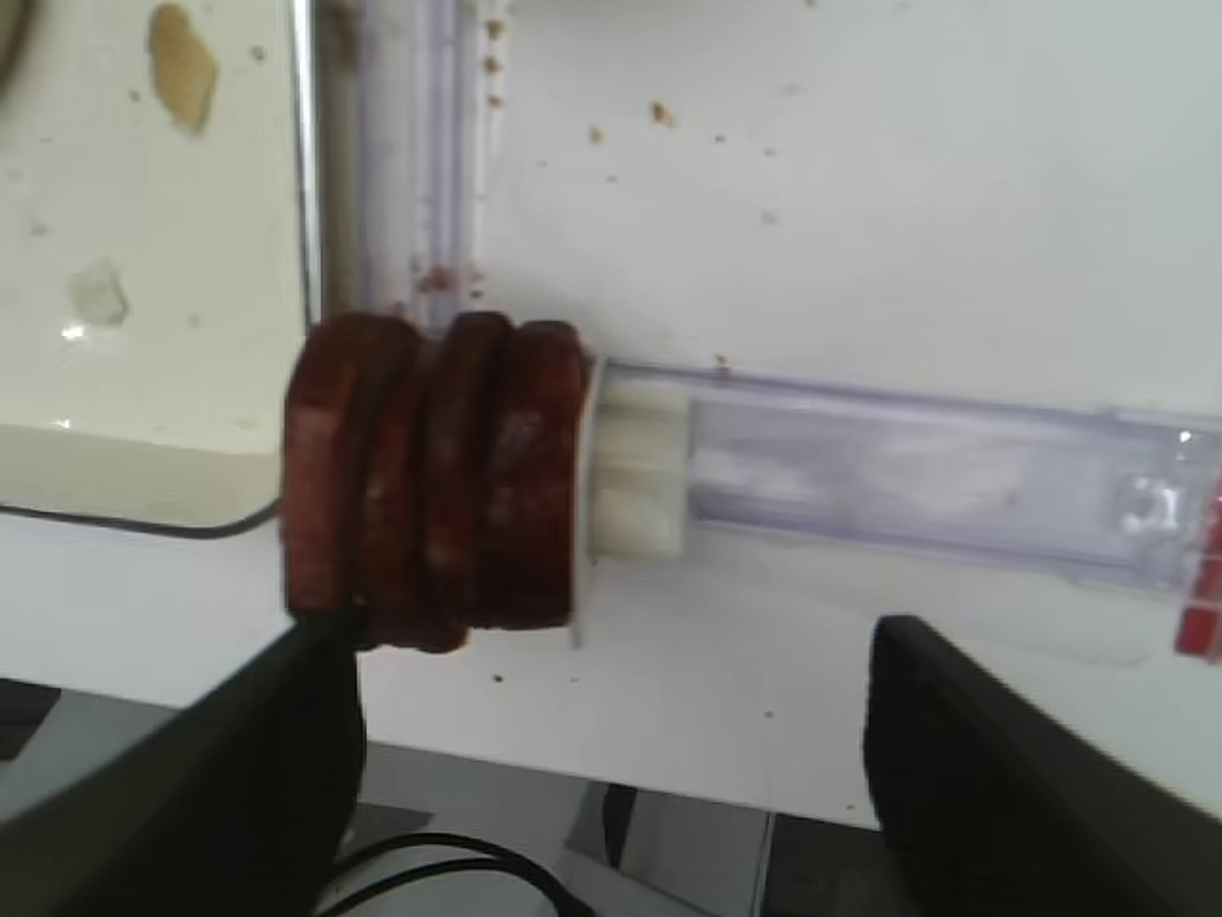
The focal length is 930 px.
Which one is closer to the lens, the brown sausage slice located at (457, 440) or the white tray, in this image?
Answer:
The brown sausage slice.
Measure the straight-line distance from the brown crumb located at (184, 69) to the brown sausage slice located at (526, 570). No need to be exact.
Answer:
Approximately 12 centimeters.
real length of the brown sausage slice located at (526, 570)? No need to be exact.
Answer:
Approximately 5 centimeters.
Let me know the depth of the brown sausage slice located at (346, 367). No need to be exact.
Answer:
Approximately 15 centimeters.
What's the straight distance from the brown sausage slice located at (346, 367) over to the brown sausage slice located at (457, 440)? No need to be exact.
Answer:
Approximately 2 centimeters.
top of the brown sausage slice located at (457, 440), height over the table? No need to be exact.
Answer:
Approximately 6 centimeters.
